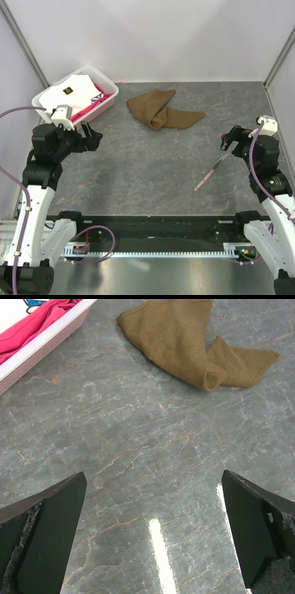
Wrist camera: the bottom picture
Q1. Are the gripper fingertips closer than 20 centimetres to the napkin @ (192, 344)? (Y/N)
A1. N.

